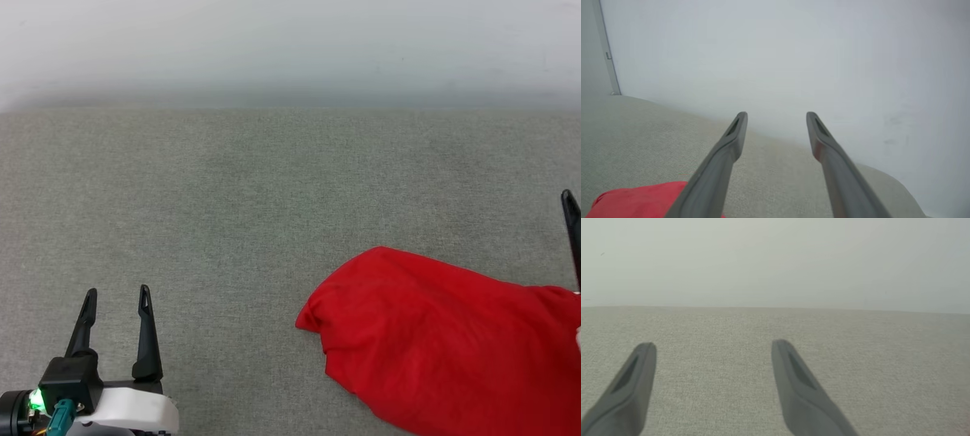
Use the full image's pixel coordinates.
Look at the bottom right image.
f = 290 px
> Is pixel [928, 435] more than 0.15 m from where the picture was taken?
Yes
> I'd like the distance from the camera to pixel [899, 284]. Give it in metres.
0.680 m
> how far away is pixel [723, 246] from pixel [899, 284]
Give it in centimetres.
38.8 cm
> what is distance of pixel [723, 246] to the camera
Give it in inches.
23.8 in
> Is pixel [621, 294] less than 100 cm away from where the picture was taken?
Yes
